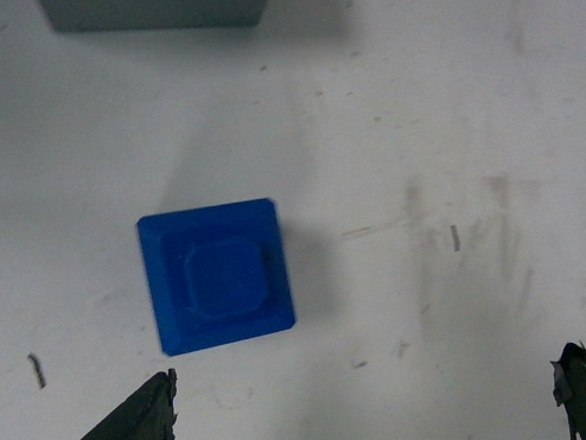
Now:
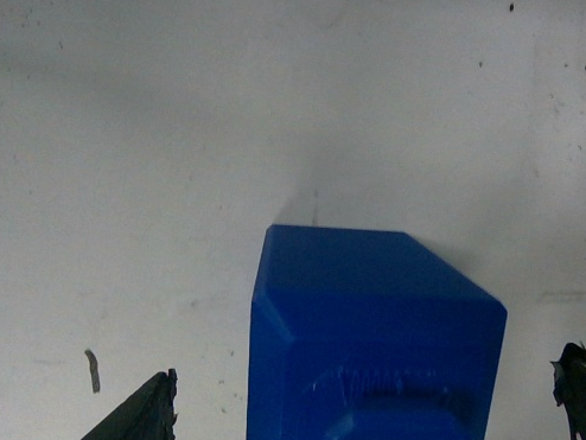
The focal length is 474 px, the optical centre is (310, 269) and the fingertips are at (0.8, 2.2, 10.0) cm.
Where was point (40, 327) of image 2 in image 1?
out of view
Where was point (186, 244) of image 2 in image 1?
[91, 257]
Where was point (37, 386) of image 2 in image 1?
out of view
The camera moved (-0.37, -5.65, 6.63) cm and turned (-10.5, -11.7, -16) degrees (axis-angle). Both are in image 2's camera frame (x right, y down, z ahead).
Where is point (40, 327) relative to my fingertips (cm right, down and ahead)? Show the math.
Same point in image 1: out of view, so can't triangulate
Estimated depth ≈ 15.0 cm
Right of the camera = (x - centre x) × depth / focal length = (40 - 310) × 15.0 / 474 = -8.5 cm
Down from the camera = (y - centre y) × depth / focal length = (327 - 269) × 15.0 / 474 = 1.8 cm
From the fingertips = (right, down, depth) - fingertips = (-8.5, 1.8, 15.0) - (0.8, 2.2, 10.0) = (-9.3, -0.4, 5.0) cm
Is that point where the fingertips would close? no
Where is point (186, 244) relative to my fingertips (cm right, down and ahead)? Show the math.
Same point in image 1: (91, 257)
Lens distortion: small
Corrected for the turn = (91, 257) rotated by (10.5, 11.7, 16) degrees = (217, 128)
Parallax in y = 128 - 244 = -116 px
Pixels from centre = 128 - 269 = -141 px
Depth = (focal length × move down - pixels from centre × move ahead) / parallax = (474 × (-5.65) - (-141) × 6.63) / (-116) = (-2678.1 - (-934.83)) / (-116) = -1743.27 / (-116) = 15.0 cm
Right of the camera = (x - centre x) × depth / focal length = (186 - 310) × 15.0 / 474 = -3.9 cm
Down from the camera = (y - centre y) × depth / focal length = (244 - 269) × 15.0 / 474 = -0.8 cm
From the fingertips = (right, down, depth) - fingertips = (-3.9, -0.8, 15.0) - (0.8, 2.2, 10.0) = (-4.7, -3.0, 5.0) cm
Is that point where the fingertips would close? no
